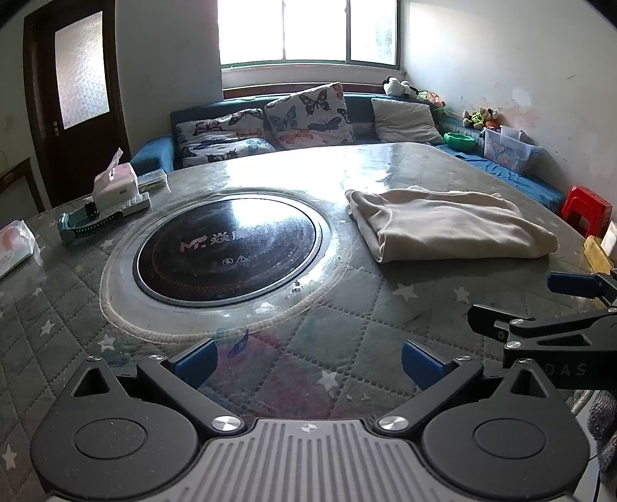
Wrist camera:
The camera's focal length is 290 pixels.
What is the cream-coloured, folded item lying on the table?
It is a piece of cloth.
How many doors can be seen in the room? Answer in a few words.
One door
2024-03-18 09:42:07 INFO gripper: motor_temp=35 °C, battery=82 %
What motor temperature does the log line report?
The log line reports a motor temperature of 35 °C.
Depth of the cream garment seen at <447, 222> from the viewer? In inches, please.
12.3 inches.
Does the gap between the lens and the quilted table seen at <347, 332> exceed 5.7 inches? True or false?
True.
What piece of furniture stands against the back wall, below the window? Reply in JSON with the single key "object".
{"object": "sofa"}
